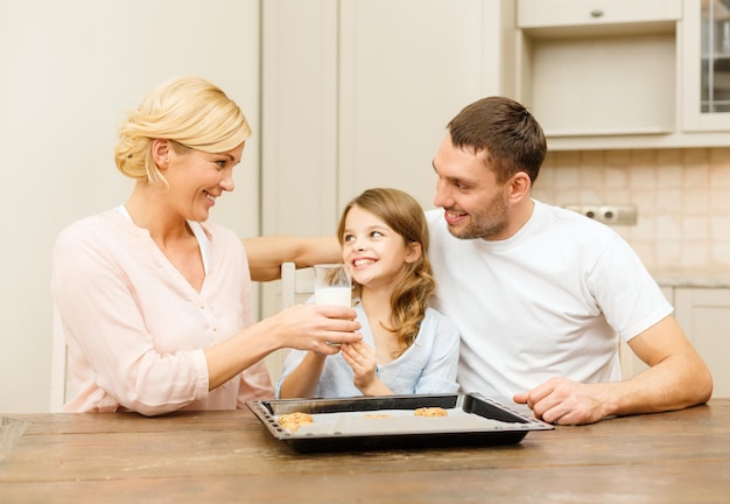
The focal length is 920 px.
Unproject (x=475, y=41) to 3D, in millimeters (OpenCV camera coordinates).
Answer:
(443, -847, 3703)

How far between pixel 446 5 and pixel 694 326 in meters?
1.62

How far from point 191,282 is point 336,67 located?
2056 millimetres

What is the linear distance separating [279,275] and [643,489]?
138 cm

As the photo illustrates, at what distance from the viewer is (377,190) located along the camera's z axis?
2.20 m

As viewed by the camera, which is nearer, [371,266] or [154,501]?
[154,501]

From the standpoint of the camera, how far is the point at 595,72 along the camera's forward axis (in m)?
4.24

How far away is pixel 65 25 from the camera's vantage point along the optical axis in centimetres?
273

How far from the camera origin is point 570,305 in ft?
6.84

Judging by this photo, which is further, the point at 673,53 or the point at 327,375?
the point at 673,53

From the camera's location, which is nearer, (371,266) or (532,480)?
(532,480)

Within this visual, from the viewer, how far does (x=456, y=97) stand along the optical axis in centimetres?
371

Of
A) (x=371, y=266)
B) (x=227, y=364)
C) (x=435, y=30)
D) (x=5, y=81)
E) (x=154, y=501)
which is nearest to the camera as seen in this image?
(x=154, y=501)

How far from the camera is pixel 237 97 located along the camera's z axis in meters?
3.84

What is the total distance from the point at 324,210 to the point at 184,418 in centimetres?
226

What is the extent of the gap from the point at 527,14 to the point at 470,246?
2.11 meters

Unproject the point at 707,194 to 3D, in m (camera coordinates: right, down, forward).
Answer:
(1.55, -0.26, 4.17)

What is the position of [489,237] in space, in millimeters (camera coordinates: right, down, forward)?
(290, -34, 2152)

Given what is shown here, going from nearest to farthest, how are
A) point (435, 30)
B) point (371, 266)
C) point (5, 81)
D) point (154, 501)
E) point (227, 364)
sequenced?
point (154, 501), point (227, 364), point (371, 266), point (5, 81), point (435, 30)

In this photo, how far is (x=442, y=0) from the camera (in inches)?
147

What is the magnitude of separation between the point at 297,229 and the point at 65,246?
212 cm

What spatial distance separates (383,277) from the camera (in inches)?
83.8

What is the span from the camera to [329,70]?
12.7 feet
